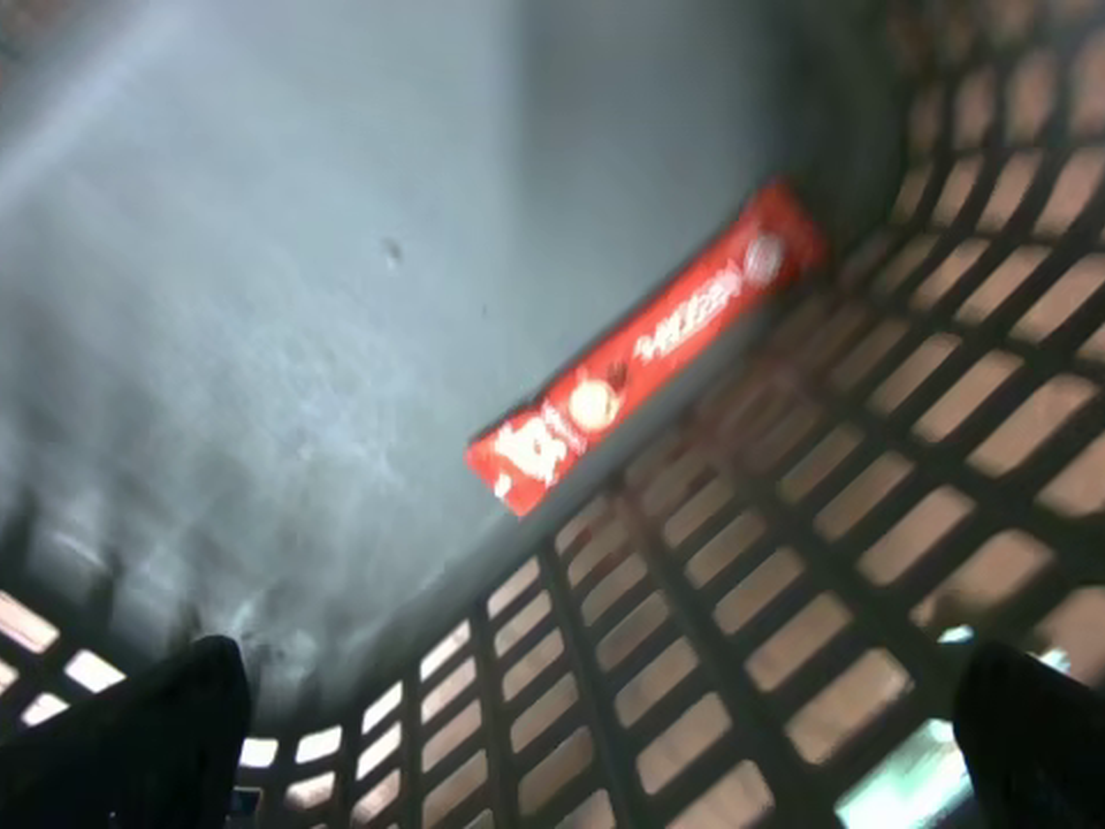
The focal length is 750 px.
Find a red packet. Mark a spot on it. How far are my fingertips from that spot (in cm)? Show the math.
Where the fingertips would meet: pixel (589, 680), depth: about 9.5 cm
Red packet: pixel (523, 457), depth: about 28.7 cm
Ahead = object depth - fingertip depth = 28.7 - 9.5 = 19.2 cm
Right of the fingertips: about -2.7 cm
Down from the fingertips: about -1.8 cm
Distance = sqrt(ahead^2 + right^2 + down^2) = sqrt(19.2^2 + (-2.7)^2 + (-1.8)^2) = 19.5 cm
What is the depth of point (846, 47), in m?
0.264
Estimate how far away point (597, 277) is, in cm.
27.9
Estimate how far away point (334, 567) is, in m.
0.294
